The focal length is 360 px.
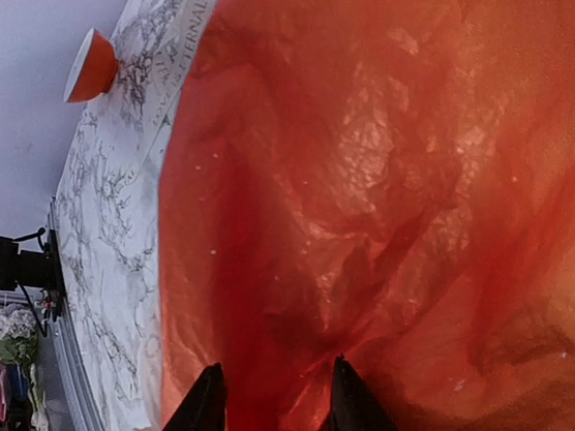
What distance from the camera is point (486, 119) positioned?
94 mm

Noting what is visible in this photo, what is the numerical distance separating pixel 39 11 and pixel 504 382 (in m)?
0.79

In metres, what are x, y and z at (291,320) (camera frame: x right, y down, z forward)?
(0.001, 0.036, 0.117)

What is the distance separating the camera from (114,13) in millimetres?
573

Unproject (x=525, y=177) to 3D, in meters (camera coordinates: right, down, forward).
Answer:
(0.067, -0.010, 0.085)

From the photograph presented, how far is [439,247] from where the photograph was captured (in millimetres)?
100

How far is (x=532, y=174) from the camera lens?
83mm

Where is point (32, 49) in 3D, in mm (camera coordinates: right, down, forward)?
(-488, -316, 509)

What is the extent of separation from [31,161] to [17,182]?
5.8 centimetres

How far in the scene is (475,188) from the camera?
3.76 inches

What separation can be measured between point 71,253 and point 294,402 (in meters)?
0.46

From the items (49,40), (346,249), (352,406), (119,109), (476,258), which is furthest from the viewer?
(49,40)

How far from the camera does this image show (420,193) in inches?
4.13

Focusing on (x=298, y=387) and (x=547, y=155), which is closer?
(x=547, y=155)

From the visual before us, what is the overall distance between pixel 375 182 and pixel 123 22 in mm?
593

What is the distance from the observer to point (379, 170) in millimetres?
112

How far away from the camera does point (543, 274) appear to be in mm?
75

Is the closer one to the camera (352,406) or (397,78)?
(352,406)

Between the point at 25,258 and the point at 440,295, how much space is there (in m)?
0.61

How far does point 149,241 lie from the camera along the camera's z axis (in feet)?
0.84

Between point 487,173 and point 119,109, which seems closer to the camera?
point 487,173

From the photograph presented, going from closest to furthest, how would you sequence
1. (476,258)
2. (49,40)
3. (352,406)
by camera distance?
1. (352,406)
2. (476,258)
3. (49,40)

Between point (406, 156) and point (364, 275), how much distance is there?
40mm
